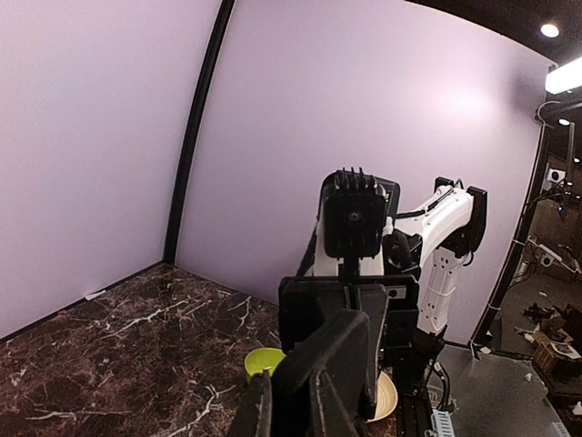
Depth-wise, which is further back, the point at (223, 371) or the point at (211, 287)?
The point at (211, 287)
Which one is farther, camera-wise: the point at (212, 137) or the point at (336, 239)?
The point at (212, 137)
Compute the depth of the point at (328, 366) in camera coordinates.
9.5 centimetres
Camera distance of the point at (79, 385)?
37.8 centimetres
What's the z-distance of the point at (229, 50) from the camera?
85.2 centimetres
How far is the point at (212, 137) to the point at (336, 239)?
80.0 centimetres
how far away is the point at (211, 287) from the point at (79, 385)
49.5 centimetres
